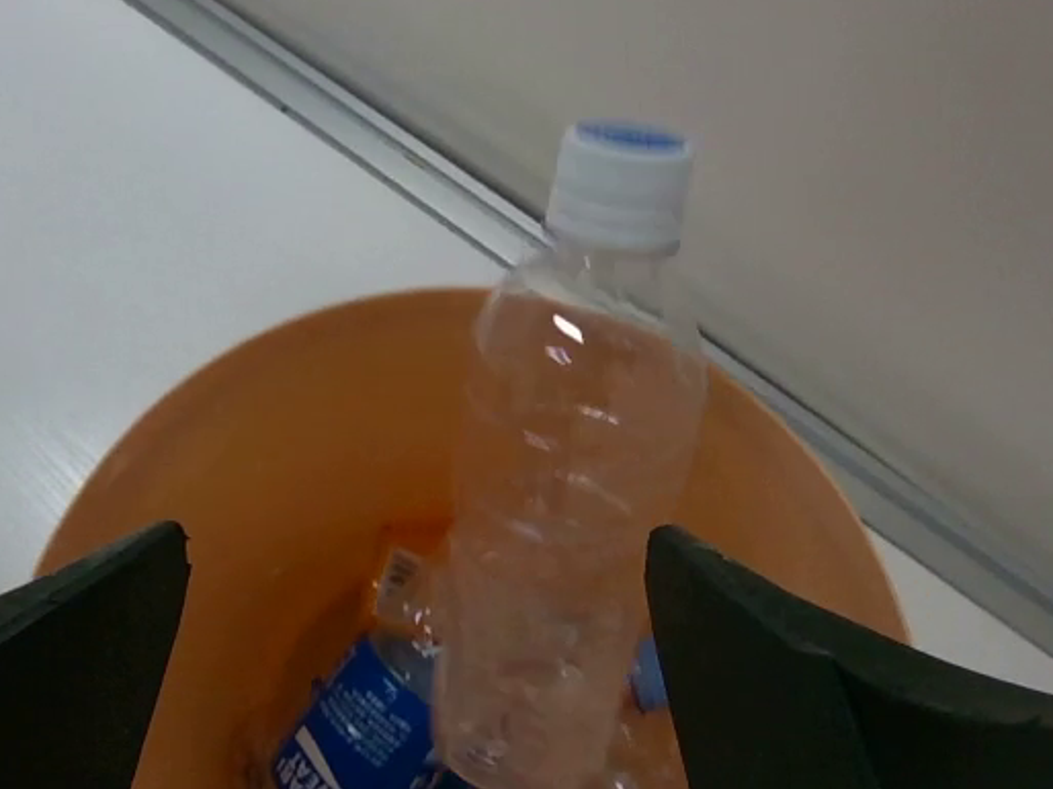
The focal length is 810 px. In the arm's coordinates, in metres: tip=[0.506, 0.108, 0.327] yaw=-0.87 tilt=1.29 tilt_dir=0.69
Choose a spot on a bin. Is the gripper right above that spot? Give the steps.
Bin: at (310, 439)
Where the gripper would land: (414, 672)
Error right in the picture ≈ -0.036 m
Error up in the picture ≈ 0.067 m
Picture right, in the arm's axes = (cos(yaw), sin(yaw)) = (cos(-0.87), sin(-0.87)) = (0.645, -0.764)
Picture up, in the arm's axes = (-sin(yaw), cos(yaw)) = (0.764, 0.645)
Move = error right × picture right + error up × picture up = -0.036 × (0.645, -0.764) + 0.067 × (0.764, 0.645) = (0.028, 0.071) m
Goal = tip + move = (0.506, 0.108) + (0.028, 0.071) = (0.534, 0.179) m
Distance to move = √(0.028² + 0.071²) = 0.076 m
Lined up (within 0.02 m)? 0.076 ≥ 0.02, so no
